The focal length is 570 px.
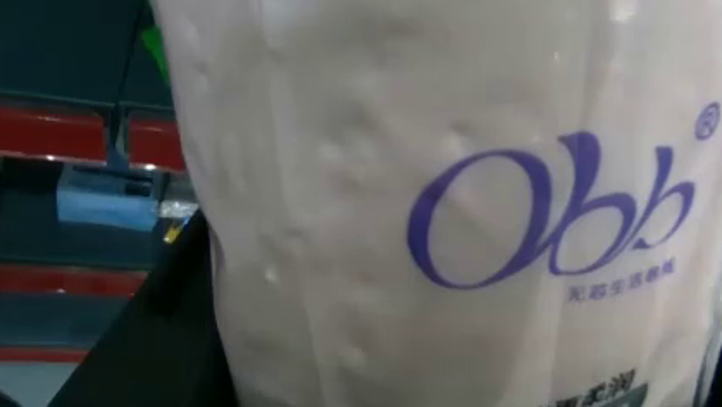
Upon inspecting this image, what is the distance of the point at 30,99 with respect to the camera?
1.250 feet

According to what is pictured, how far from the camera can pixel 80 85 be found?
0.39 m

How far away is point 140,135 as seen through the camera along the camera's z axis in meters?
0.39

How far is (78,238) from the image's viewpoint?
754 mm

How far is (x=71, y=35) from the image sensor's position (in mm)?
403

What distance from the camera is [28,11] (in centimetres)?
40.3

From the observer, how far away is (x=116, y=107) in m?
0.39

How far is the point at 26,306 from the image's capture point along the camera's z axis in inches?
41.68

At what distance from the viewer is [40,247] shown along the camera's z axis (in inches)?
29.12
